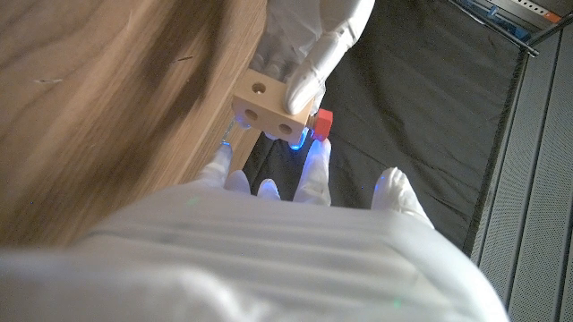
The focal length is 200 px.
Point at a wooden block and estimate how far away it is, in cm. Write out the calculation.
Pixel: (269, 98)
Edge pixels: (235, 90), (306, 121)
Span in the image = sqrt((306 - 235)**2 + (121 - 90)**2) = 77 px
Physical span ~ 6.0 cm
Depth = focal length * physical span / span in the image = 200 * 6.0 / 77 = 15.6 cm
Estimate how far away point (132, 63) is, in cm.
16.0
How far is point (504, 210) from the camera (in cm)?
116.9
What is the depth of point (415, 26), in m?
0.775
